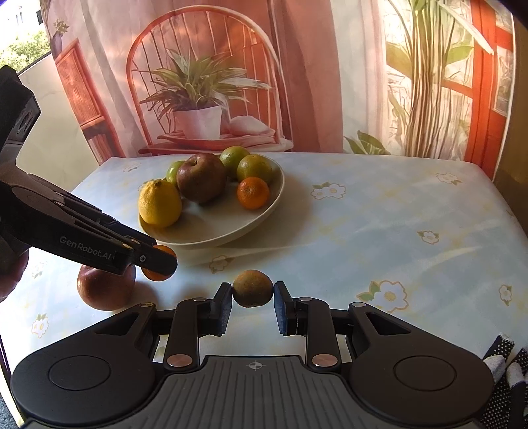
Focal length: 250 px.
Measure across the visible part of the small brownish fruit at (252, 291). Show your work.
Real span ~ 2.2 cm
Edge pixels: (251, 269), (254, 306)
Span in pixels = sqrt((254 - 251)**2 + (306 - 269)**2) = 37 px
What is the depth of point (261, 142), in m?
0.53
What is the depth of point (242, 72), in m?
0.42
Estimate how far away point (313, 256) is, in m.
0.23
